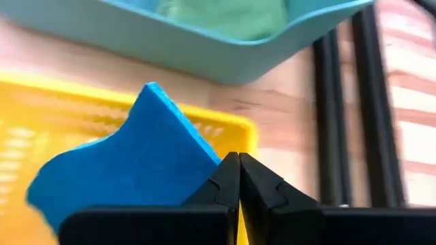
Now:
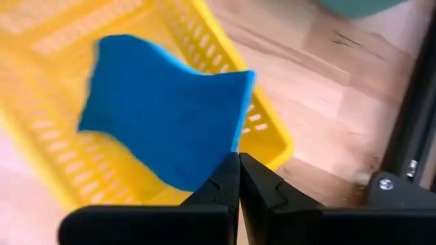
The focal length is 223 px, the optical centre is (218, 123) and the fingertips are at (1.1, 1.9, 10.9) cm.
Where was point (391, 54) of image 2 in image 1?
[291, 105]
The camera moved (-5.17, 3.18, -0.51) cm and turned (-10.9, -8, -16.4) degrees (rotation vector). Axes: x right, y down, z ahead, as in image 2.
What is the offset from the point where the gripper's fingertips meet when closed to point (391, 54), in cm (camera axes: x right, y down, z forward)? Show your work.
In image 1: (291, 105)
Lens distortion: small
With the camera's turn undone = (291, 105) rotated by (10.9, 8, 16.4) degrees = (338, 88)
Parallax in x = 338 - 391 = -53 px
Pixels from centre = 338 - 218 = 120 px
Depth = (focal length × move right - pixels from centre × move ahead) / parallax = (223 × (-5.17) - 120 × (-0.51)) / (-53) = (-1152.91 - (-61.2)) / (-53) = -1091.71 / (-53) = 20.6 cm
Right of the camera ≈ 16.2 cm
Down from the camera ≈ -6.4 cm
From the fingertips = (right, down, depth) - fingertips = (16.2, -6.4, 20.6) - (1.1, 1.9, 10.9) = (15.1, -8.3, 9.7) cm
Would the fingertips close on that exact spot? no
